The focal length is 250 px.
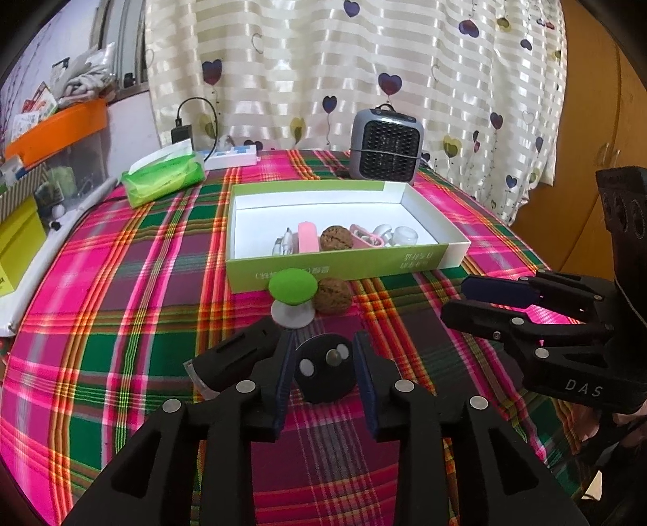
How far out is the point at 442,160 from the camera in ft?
2.094

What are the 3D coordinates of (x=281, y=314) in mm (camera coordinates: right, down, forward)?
(-31, 29, 179)

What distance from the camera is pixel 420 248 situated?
21.3 centimetres

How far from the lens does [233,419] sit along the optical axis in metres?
0.061

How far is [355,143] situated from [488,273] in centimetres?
27.0

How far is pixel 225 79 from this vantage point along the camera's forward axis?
37.8 cm

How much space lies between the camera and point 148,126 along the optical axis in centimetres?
40.8

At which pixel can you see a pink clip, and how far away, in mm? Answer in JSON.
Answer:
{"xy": [366, 237], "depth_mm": 248}

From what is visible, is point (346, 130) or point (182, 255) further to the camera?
point (346, 130)

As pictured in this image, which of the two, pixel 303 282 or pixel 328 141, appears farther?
pixel 328 141

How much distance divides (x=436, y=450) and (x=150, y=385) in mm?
168

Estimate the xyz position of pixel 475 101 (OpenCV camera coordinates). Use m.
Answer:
(0.466, -0.529, 0.517)

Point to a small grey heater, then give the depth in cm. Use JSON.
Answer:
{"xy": [384, 145], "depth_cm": 34.5}

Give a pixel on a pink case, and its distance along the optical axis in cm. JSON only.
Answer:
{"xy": [308, 238], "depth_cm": 22.0}

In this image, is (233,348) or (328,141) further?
(328,141)

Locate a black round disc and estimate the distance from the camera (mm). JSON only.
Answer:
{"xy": [325, 374], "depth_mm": 134}

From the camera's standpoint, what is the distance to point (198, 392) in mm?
131

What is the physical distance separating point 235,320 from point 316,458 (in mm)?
112

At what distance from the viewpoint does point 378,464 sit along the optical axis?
10.9 cm

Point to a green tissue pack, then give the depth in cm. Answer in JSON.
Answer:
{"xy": [163, 173], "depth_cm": 30.7}

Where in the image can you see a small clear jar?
(404, 235)

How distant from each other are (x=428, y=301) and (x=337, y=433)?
14.0cm

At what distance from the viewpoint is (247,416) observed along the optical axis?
0.067 m
